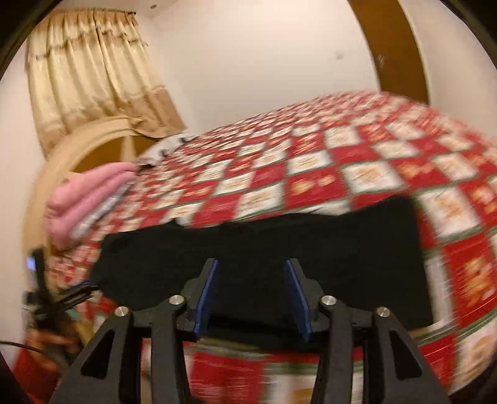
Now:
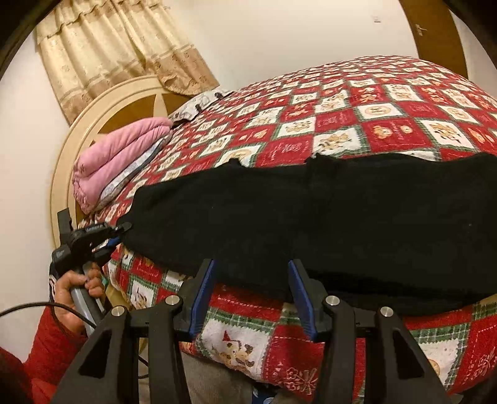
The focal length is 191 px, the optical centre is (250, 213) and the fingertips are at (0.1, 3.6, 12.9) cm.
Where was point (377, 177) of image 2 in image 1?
[273, 238]
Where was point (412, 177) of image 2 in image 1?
[306, 236]
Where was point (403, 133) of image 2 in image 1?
[320, 186]
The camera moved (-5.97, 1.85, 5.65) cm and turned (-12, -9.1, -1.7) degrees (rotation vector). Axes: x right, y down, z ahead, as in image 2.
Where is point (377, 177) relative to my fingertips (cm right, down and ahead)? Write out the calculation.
Same point in image 1: (273, 238)
Lens distortion: too large to triangulate
Estimated depth ≈ 14.9 cm
Right of the camera ≈ 11.9 cm
Down from the camera ≈ -3.4 cm
Offset = (right, down, depth) - fingertips = (11.9, -3.4, 14.9) - (0.1, 3.6, 12.9) = (11.8, -7.0, 2.0) cm
Would the fingertips close on that exact spot? no
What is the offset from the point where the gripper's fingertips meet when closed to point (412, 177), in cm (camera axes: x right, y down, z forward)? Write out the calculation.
Same point in image 1: (306, 236)
Lens distortion: too large to triangulate
Estimated depth ≈ 12.7 cm
Right of the camera ≈ 15.0 cm
Down from the camera ≈ -3.3 cm
Offset = (right, down, depth) - fingertips = (15.0, -3.3, 12.7) - (0.1, 3.6, 12.9) = (14.9, -6.9, -0.2) cm
Would the fingertips close on that exact spot? no
